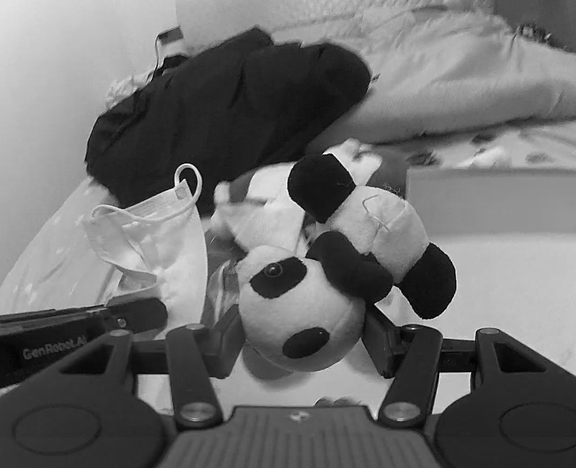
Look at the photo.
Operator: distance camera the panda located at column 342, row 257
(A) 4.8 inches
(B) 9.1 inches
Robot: A
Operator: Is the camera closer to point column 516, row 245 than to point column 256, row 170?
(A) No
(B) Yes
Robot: B
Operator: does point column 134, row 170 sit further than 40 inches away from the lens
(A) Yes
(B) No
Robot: B
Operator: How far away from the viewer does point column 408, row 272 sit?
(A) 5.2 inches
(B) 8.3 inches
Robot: A
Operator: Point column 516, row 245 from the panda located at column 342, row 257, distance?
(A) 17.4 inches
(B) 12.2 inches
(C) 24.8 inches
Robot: A
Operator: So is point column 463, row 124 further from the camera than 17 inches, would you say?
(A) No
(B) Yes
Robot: B
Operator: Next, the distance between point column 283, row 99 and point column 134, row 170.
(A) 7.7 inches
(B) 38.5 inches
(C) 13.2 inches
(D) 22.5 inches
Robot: C
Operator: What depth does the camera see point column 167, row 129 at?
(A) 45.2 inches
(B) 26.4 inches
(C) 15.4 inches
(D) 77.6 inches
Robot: B
